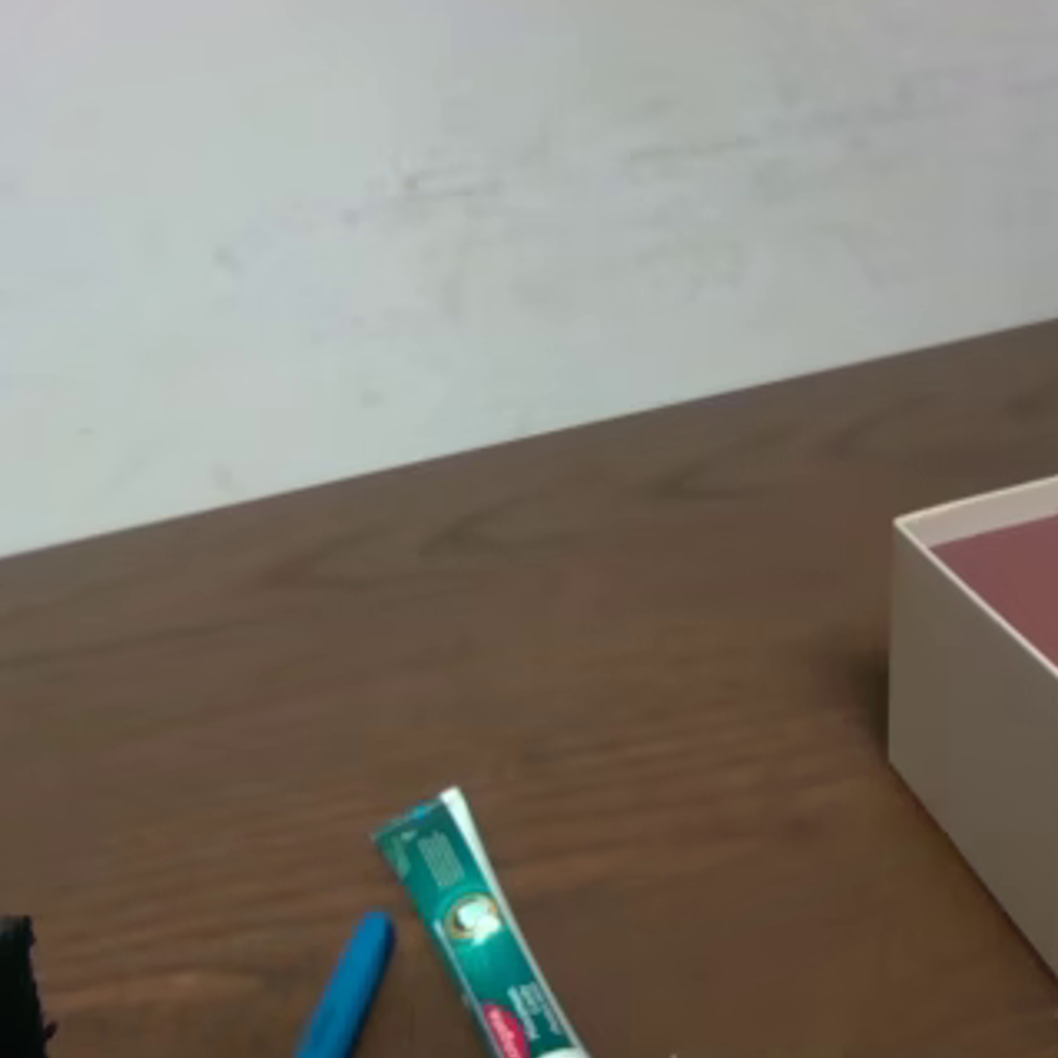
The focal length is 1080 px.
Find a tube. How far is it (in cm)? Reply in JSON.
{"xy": [432, 847], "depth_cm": 33.3}
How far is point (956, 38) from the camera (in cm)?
56.6
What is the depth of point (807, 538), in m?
0.485
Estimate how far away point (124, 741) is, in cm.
43.3
